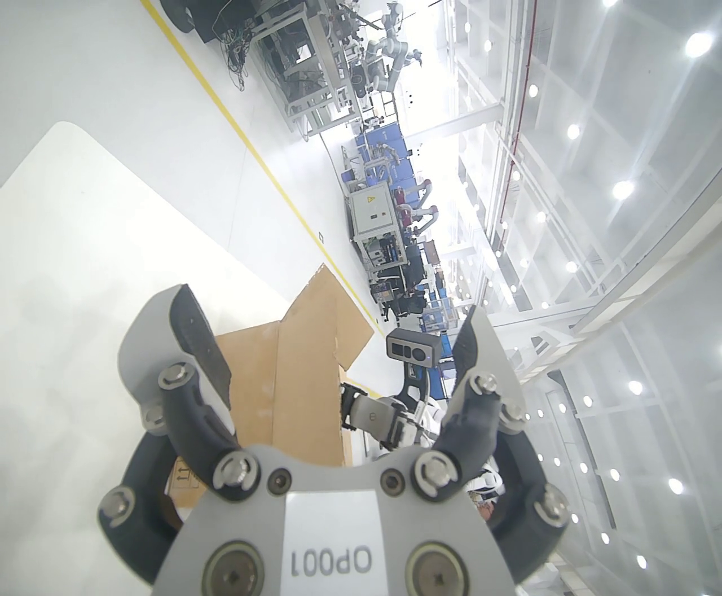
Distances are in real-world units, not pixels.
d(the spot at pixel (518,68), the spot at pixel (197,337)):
631.6 centimetres
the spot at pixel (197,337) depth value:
9.4 centimetres
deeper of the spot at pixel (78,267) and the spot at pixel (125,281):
the spot at pixel (125,281)
